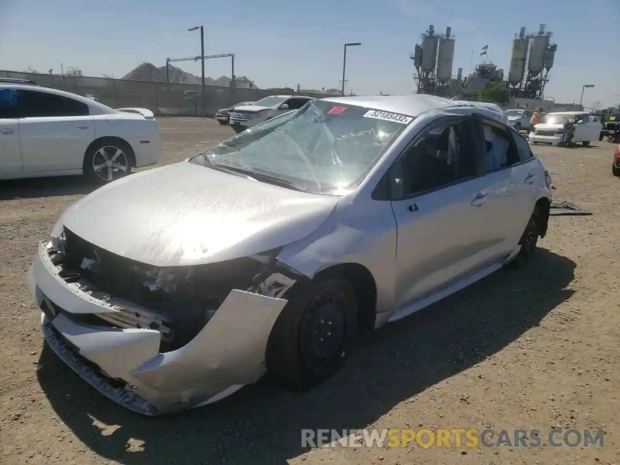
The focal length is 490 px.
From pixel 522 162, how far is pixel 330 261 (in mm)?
2917

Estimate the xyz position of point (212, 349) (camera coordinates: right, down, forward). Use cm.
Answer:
(-46, 55, 230)

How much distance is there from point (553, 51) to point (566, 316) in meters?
76.9

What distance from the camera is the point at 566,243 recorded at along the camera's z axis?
238 inches

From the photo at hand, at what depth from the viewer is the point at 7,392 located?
2732 millimetres

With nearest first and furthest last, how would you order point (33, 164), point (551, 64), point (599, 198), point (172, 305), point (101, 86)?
1. point (172, 305)
2. point (33, 164)
3. point (599, 198)
4. point (101, 86)
5. point (551, 64)

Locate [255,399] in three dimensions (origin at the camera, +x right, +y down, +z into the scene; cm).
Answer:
(-31, 96, 279)

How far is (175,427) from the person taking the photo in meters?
2.52

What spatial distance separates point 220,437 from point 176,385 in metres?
0.40

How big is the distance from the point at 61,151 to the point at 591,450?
23.8 ft

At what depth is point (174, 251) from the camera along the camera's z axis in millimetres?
2422

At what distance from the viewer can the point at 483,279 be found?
479 cm

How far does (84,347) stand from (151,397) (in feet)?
1.40

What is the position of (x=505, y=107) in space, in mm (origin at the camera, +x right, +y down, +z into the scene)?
(20096, -12825, 49875)

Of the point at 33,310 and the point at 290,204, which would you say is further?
the point at 33,310

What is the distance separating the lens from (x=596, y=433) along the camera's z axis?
8.80 ft

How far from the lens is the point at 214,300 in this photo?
2451 millimetres

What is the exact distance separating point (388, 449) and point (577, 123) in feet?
73.4

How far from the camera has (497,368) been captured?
10.6ft

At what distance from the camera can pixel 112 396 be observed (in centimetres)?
239

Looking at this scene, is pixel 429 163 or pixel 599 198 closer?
pixel 429 163

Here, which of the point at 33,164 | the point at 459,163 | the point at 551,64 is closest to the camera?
the point at 459,163

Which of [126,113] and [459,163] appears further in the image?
[126,113]
